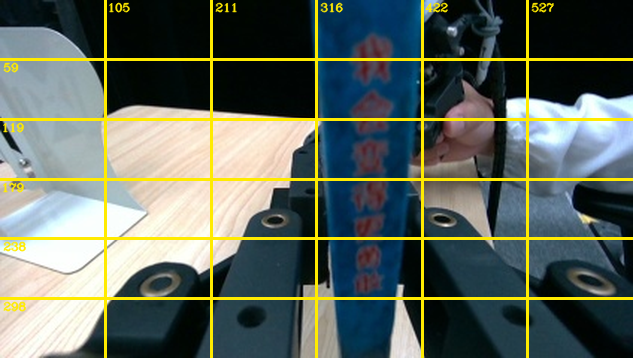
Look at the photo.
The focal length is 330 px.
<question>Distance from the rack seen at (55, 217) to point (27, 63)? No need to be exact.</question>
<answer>About 6 in.</answer>
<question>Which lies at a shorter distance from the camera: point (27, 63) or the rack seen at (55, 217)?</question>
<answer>Point (27, 63).</answer>
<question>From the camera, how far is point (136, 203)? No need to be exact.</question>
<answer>About 13 in.</answer>
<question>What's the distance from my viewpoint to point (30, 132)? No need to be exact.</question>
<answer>About 13 in.</answer>
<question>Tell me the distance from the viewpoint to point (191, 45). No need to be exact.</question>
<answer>About 43 in.</answer>
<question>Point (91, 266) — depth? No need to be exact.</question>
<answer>About 11 in.</answer>
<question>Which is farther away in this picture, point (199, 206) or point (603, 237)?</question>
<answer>Point (603, 237).</answer>
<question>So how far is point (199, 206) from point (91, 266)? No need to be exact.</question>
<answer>About 4 in.</answer>
